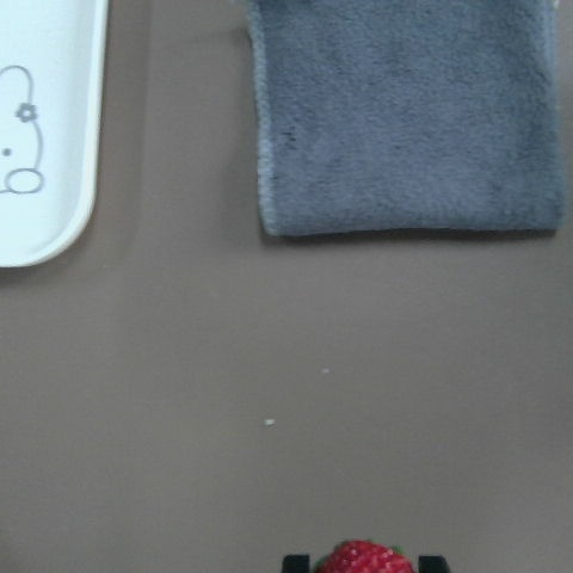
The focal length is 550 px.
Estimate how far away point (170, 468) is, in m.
0.232
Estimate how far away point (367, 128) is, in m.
0.232
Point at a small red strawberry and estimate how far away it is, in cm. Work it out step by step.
Pixel: (356, 555)
Edge pixels: (327, 556), (404, 556)
Apparent size = 404 - 327 = 77 px
Physical size: about 2.0 cm
Depth = focal length * physical size / apparent size = 550 * 2.0 / 77 = 14.3 cm
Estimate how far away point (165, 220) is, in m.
0.248
